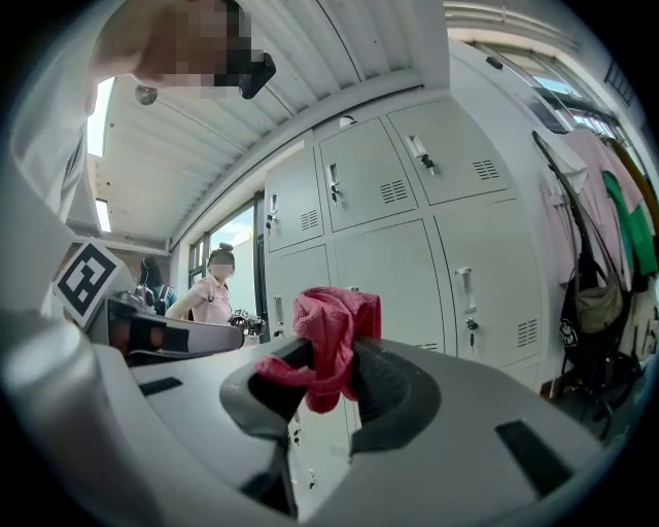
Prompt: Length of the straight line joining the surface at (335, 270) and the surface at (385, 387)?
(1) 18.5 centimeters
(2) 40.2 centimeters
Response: (2) 40.2 centimeters

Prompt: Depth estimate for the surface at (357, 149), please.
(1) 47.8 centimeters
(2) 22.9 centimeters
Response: (1) 47.8 centimeters

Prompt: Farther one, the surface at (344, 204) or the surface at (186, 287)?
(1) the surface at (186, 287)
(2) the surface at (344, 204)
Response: (1) the surface at (186, 287)

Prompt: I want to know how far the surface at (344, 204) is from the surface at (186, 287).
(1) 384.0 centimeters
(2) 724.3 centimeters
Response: (1) 384.0 centimeters

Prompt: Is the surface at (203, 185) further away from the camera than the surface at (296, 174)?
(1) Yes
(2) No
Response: (1) Yes

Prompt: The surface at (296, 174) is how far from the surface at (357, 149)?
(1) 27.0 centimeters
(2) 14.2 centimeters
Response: (1) 27.0 centimeters

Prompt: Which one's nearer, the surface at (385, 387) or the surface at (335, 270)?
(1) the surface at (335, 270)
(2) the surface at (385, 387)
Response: (2) the surface at (385, 387)

